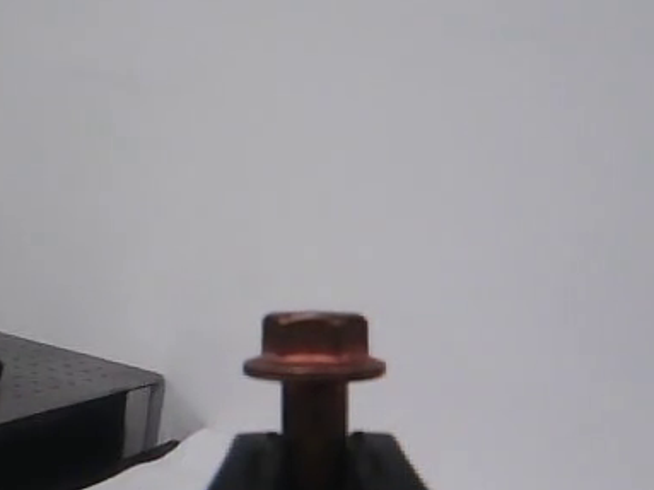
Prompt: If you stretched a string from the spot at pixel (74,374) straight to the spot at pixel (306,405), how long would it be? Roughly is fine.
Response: As the crow flies, the spot at pixel (74,374) to the spot at pixel (306,405) is 0.81 metres.

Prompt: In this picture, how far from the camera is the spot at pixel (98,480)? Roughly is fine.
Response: The z-distance from the camera to the spot at pixel (98,480) is 0.78 metres.

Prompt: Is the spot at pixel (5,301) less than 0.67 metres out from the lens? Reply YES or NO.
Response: NO.

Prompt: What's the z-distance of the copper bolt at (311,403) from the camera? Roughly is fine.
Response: The camera sees the copper bolt at (311,403) at a depth of 0.11 metres.

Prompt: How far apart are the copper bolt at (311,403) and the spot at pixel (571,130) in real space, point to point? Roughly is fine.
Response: A string stretched from the copper bolt at (311,403) to the spot at pixel (571,130) would measure 0.69 metres.

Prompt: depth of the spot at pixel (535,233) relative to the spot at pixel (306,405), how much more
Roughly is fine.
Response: Compared with the spot at pixel (306,405), the spot at pixel (535,233) is farther from the lens by 0.66 metres.

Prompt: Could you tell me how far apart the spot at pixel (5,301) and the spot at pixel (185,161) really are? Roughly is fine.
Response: Going straight from the spot at pixel (5,301) to the spot at pixel (185,161) covers 0.30 metres.

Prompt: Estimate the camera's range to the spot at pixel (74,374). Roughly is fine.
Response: The camera sees the spot at pixel (74,374) at a depth of 0.87 metres.

